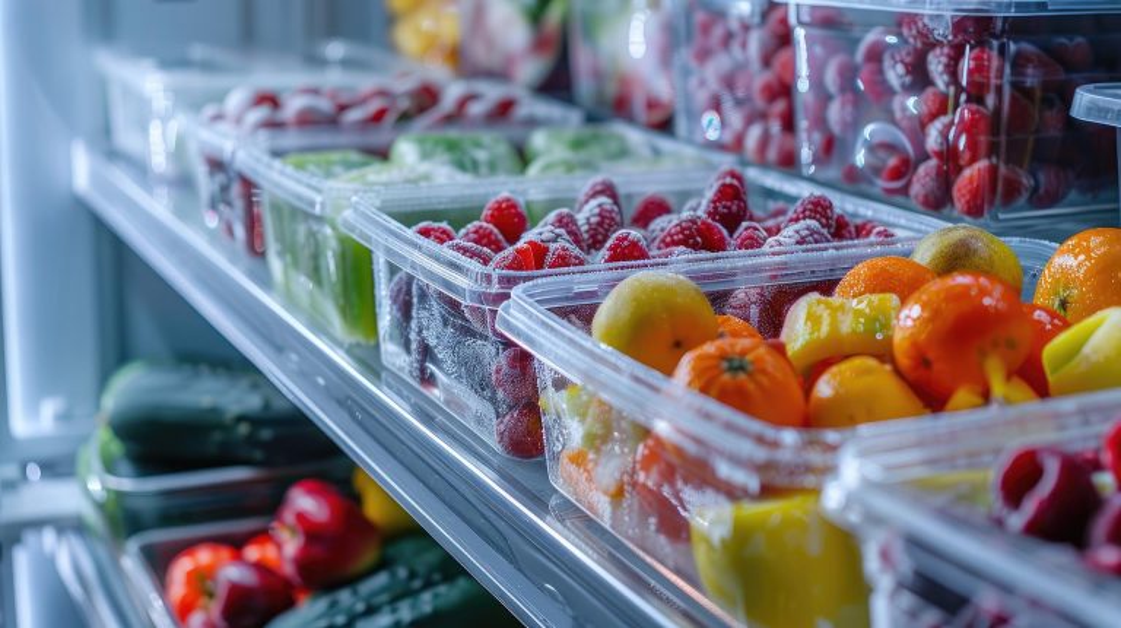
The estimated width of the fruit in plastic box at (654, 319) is 6 centimetres.
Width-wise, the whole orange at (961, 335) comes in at 6 centimetres.
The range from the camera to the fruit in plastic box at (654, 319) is 97 centimetres.
